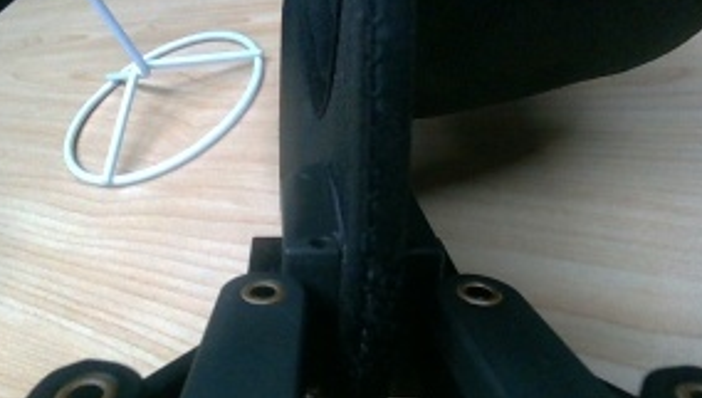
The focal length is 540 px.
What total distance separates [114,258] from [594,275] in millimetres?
199

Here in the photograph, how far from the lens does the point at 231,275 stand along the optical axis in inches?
8.57

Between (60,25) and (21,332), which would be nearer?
(21,332)

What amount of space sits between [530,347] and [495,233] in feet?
0.438

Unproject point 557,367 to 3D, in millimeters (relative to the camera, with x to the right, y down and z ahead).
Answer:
(23, 19, 63)

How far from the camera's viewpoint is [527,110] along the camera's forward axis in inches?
9.08

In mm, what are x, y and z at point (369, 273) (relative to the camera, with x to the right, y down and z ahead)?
(2, 9, 67)

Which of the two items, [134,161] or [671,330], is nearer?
[671,330]

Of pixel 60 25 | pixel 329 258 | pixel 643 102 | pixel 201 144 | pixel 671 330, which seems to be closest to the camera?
pixel 329 258

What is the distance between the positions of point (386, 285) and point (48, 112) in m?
0.383

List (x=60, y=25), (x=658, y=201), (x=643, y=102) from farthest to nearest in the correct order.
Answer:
(x=60, y=25)
(x=643, y=102)
(x=658, y=201)

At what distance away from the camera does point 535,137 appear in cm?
22.0

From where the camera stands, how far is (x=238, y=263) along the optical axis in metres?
0.221

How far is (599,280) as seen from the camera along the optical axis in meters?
0.176

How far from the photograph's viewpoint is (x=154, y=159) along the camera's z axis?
11.25 inches

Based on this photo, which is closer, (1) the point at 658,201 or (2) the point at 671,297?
(2) the point at 671,297

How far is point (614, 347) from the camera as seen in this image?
16.2 cm

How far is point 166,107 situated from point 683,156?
10.25 inches

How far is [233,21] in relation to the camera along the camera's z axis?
0.370 meters

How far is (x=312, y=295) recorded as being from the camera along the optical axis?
0.079 metres

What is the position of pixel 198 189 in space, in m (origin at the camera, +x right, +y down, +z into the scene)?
(-0.076, -0.005, 0.260)

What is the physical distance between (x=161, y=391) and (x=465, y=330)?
0.038 metres

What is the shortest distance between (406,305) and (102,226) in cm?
22.6
